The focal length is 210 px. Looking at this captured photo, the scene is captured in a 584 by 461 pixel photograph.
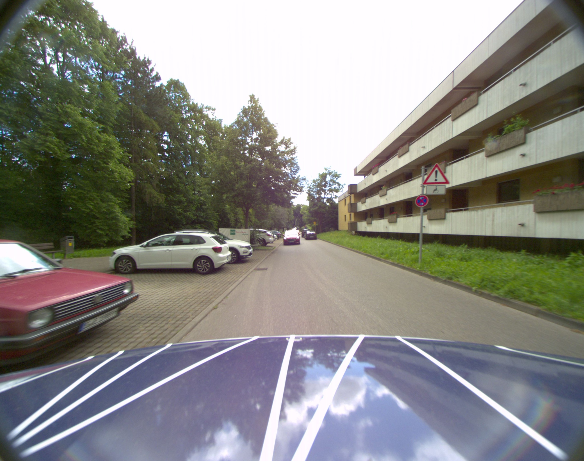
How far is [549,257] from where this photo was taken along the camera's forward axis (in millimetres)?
8397

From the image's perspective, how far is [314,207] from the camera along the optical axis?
44.7m

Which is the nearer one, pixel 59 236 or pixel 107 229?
pixel 107 229

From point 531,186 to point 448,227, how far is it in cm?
366

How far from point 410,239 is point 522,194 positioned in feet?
31.8

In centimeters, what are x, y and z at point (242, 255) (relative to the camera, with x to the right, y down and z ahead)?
(-234, 104, 942)

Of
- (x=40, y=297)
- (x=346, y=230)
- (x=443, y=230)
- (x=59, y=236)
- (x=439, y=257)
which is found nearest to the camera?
(x=40, y=297)

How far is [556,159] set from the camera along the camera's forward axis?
6968mm

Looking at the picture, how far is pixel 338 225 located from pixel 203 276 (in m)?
40.3

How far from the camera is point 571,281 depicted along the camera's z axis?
170 inches

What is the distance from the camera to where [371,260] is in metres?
10.4

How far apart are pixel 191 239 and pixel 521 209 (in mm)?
12653

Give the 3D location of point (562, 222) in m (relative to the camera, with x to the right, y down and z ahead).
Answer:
(8.97, -0.33, 6.83)

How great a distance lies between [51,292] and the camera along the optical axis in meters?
2.73

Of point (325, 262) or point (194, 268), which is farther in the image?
point (325, 262)

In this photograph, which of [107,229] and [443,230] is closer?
[443,230]

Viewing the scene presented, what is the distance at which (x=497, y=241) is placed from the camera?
10.7 meters

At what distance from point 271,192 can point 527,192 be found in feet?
47.1

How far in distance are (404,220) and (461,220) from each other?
577 cm

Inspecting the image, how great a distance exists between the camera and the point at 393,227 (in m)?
18.7

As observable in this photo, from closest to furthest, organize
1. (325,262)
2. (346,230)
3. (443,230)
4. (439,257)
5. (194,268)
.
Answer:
(194,268) → (439,257) → (325,262) → (443,230) → (346,230)

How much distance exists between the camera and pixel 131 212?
20176 mm

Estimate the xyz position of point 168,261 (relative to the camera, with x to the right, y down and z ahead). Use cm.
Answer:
(-421, 97, 693)
